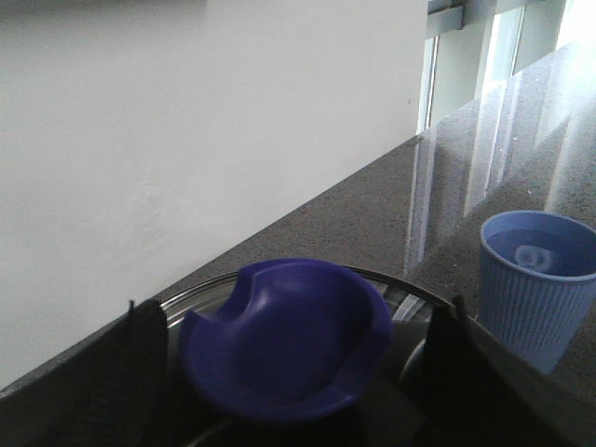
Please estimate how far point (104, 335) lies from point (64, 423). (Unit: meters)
0.026 m
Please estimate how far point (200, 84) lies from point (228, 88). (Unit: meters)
0.033 m
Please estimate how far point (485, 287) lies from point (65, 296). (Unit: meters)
0.327 m
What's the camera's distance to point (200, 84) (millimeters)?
421 mm
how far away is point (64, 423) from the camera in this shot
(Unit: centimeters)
6.7 cm
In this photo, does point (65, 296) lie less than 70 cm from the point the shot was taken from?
yes
